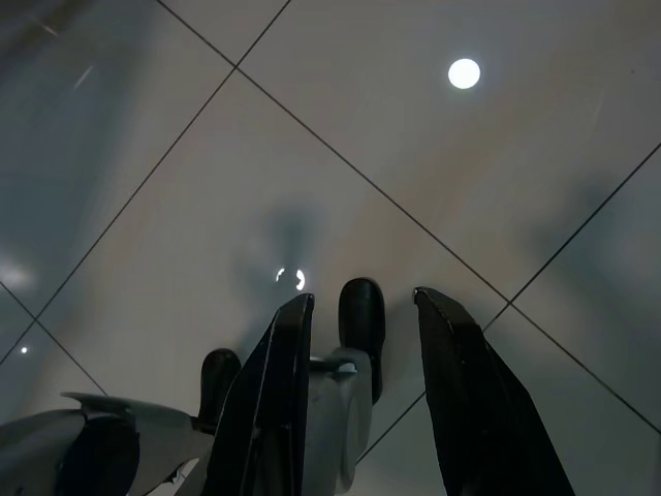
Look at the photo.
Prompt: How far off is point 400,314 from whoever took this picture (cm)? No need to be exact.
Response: 64 centimetres.

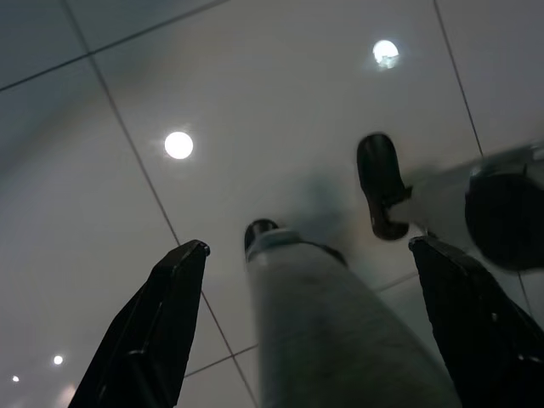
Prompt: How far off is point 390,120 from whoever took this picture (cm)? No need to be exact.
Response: 61 centimetres.

